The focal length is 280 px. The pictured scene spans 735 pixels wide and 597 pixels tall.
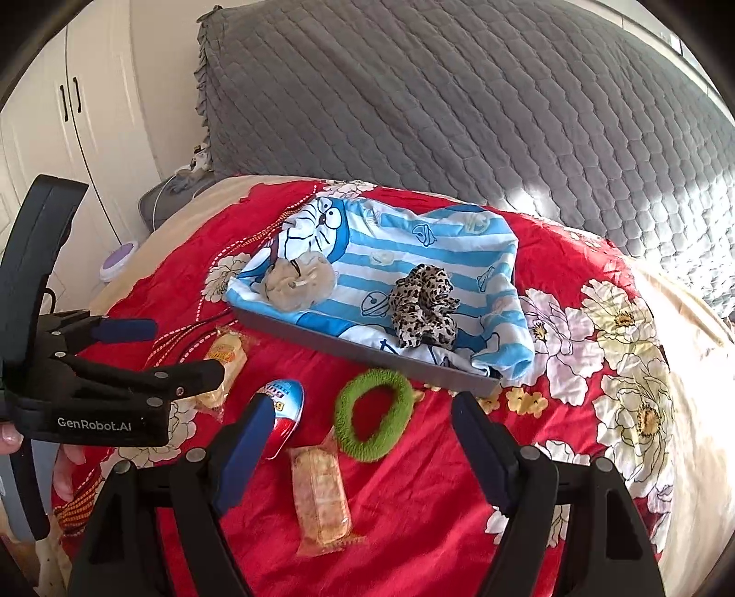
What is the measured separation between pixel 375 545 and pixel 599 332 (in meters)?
0.33

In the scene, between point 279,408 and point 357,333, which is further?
point 357,333

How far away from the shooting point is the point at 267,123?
0.55 meters

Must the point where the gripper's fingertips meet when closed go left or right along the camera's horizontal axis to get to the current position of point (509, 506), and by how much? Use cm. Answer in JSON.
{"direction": "right", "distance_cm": 3.8}

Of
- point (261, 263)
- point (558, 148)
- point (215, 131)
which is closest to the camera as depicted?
point (261, 263)

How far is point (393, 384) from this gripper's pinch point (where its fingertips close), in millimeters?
119

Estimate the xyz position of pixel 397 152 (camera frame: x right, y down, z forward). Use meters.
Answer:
(0.067, -0.358, 0.526)

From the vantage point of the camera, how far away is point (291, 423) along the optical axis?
219mm

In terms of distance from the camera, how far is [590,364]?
0.24m

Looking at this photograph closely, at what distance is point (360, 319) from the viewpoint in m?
0.31

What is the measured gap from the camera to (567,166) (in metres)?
0.40

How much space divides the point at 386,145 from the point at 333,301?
0.41m

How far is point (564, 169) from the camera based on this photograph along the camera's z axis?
0.41m

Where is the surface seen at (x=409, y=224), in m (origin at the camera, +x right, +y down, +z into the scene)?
(0.061, -0.134, 0.377)

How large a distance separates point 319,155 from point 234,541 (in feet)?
2.33

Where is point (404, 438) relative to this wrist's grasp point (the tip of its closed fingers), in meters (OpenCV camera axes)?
(0.031, 0.062, 0.091)

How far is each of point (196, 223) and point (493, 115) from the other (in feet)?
2.10

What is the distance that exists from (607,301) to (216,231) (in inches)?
24.84

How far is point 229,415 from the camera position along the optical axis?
24.2 centimetres

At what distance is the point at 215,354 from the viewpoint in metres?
0.27

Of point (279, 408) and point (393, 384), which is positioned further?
point (393, 384)

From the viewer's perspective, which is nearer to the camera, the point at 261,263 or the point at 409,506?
the point at 409,506

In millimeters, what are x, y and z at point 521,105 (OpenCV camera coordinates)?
(301, -416, 364)

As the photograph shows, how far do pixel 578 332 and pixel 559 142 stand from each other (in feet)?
1.34

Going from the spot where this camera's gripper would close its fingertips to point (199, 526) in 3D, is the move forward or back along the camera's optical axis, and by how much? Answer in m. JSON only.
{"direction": "back", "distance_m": 0.085}

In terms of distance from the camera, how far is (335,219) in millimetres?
401

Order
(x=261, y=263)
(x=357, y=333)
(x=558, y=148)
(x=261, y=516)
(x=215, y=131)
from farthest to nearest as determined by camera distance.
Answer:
1. (x=215, y=131)
2. (x=558, y=148)
3. (x=261, y=263)
4. (x=357, y=333)
5. (x=261, y=516)
